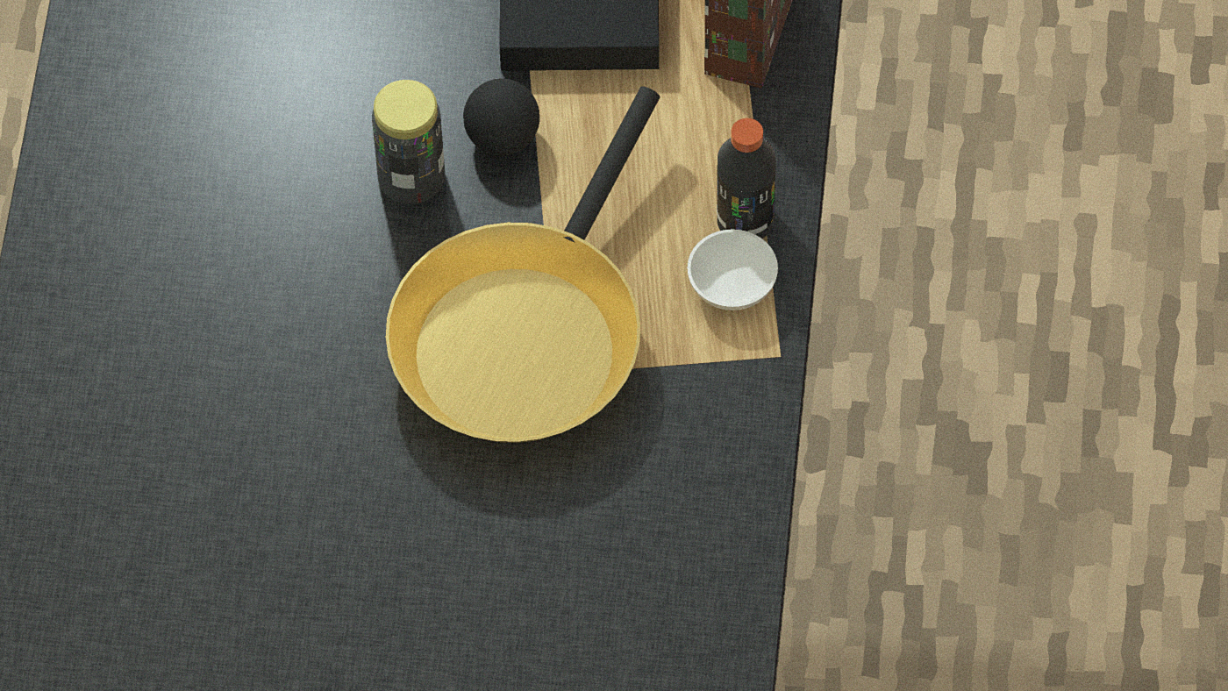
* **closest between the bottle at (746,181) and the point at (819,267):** the bottle at (746,181)
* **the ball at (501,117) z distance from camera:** 4.86 m
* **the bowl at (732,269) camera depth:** 4.85 m
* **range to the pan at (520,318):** 4.82 m
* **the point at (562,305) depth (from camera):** 4.83 m
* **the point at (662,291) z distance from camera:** 4.84 m
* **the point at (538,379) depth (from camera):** 4.79 m
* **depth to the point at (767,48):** 4.92 m
